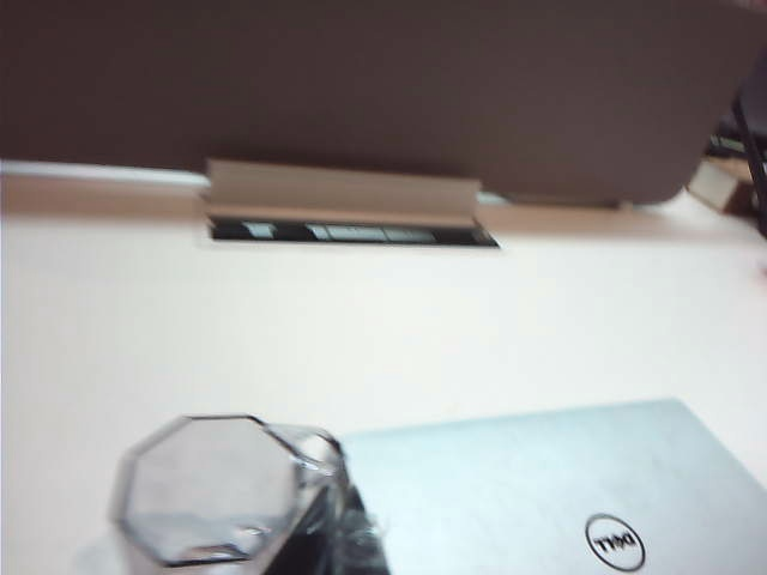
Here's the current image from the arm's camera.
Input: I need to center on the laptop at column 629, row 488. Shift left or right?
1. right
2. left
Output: 1.
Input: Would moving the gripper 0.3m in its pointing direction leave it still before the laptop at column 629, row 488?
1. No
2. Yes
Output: 1.
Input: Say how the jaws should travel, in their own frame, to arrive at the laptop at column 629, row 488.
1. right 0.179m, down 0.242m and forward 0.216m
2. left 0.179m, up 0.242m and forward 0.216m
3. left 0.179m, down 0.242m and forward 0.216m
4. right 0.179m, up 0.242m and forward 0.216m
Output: 1.
